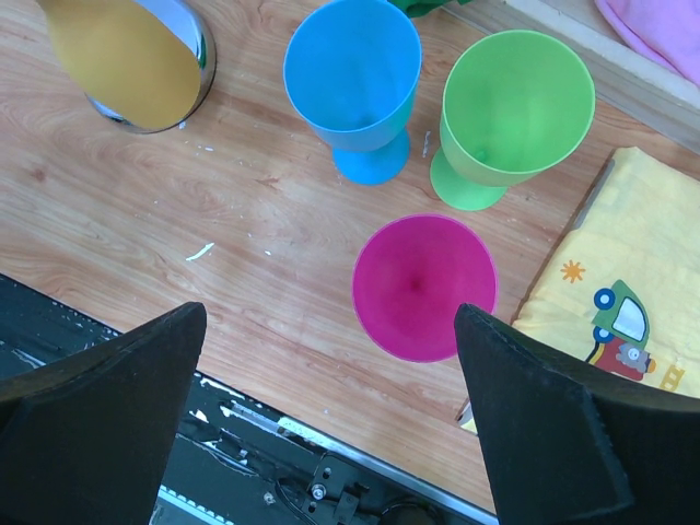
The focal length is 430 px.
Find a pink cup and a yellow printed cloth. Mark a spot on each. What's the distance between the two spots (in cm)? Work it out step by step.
Pink cup: pixel (423, 265), depth ≈ 31.7 cm
Yellow printed cloth: pixel (614, 301), depth ≈ 36.5 cm
Gap across the image ≈ 17.7 cm
Depth gap = 36.5 - 31.7 = 4.8 cm
Distance = √(gap across the image² + depth gap²) = √(17.7² + 4.8²) = 18.3 cm
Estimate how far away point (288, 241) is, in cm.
42.2
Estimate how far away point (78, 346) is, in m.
0.446
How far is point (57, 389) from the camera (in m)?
0.076
